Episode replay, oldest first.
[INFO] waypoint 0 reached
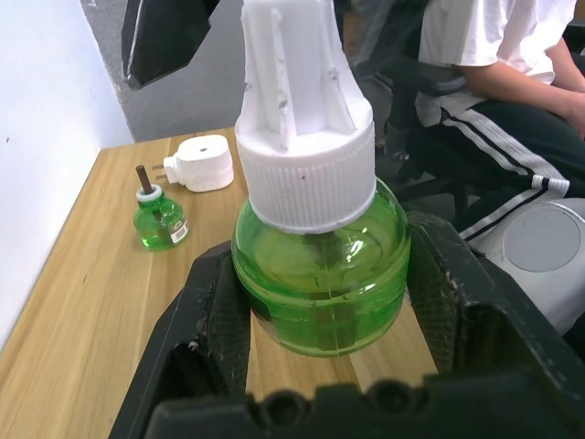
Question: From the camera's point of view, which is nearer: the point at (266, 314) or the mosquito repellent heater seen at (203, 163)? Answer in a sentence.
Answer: The point at (266, 314) is nearer the lens.

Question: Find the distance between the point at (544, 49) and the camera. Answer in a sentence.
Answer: That's 85.5 cm.

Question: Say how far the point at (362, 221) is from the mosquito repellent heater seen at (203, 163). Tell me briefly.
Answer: Best guess: 32.6 cm.

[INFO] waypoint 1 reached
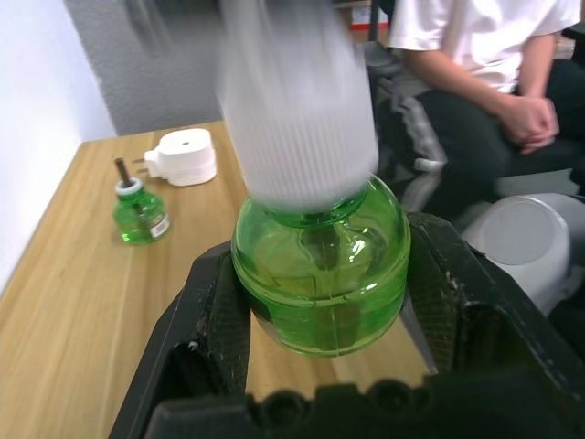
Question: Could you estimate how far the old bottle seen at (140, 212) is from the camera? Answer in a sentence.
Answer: The camera is 31.1 cm from the old bottle seen at (140, 212).

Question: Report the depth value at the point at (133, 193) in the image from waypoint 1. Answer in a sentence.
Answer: It's roughly 30.5 cm from the lens.

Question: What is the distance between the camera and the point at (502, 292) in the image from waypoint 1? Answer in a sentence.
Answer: I'd say 6.5 cm.

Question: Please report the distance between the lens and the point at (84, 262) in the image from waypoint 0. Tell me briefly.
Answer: Looks like 32.2 cm.

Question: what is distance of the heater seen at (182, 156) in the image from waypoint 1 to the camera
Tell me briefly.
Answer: Close to 37.1 cm.

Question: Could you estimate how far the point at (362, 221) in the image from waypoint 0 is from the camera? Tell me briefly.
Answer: About 7.3 cm.

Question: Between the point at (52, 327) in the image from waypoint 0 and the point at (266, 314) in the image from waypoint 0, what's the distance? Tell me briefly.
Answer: Around 26.2 cm, point to point.

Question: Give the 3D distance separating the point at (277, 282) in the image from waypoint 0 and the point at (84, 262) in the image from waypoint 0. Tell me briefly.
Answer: About 31.1 cm, straight-line.

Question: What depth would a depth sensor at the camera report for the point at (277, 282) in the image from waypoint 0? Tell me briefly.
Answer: Roughly 7.5 cm.

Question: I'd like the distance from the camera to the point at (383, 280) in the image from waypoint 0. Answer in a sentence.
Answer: The point at (383, 280) in the image from waypoint 0 sits about 7.7 cm away.

